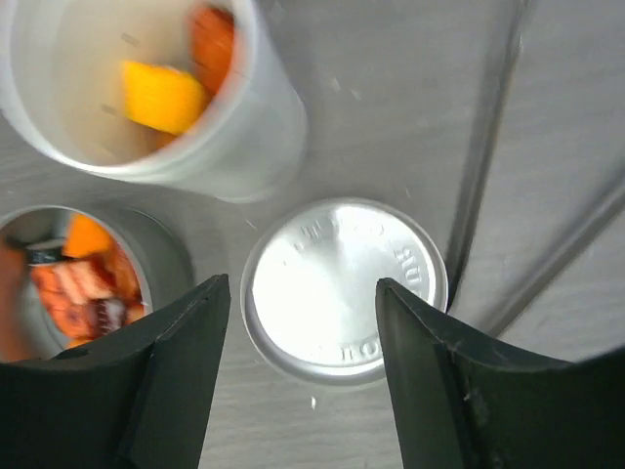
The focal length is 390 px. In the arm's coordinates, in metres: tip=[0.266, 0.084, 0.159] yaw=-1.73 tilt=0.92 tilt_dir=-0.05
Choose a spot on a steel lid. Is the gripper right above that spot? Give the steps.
Steel lid: at (313, 271)
Where the gripper would land: (329, 271)
Offset right in the picture ≈ -0.012 m
Offset up in the picture ≈ -0.001 m
Picture right, in the arm's axes = (cos(yaw), sin(yaw)) = (cos(-1.73), sin(-1.73)) = (-0.159, -0.987)
Picture up, in the arm's axes = (-sin(yaw), cos(yaw)) = (0.987, -0.159)
Move = offset right × picture right + offset up × picture up = -0.012 × (-0.159, -0.987) + (-0.001) × (0.987, -0.159) = (0.001, 0.012) m
Target = tip + move = (0.266, 0.084) + (0.001, 0.012) = (0.267, 0.096) m
Distance to move = √(0.001² + 0.012²) = 0.012 m
Lined up (within 0.02 m)? 0.012 < 0.02, so yes
